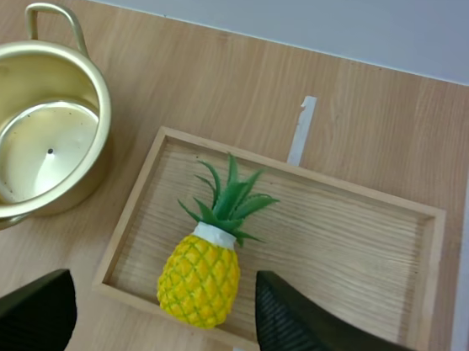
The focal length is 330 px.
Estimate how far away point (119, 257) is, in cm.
29.0
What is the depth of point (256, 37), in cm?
36.5
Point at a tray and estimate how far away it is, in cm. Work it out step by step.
Location: (350, 244)
Edge pixels: (122, 214), (433, 309)
Size in the image = √((433 - 122)² + (309 - 214)²) = 325 px
Physical size ≈ 26.1 cm
Distance from the camera = focal length × physical size / size in the image = 330 × 26.1 / 325 = 26.5 cm
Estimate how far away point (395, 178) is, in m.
0.307
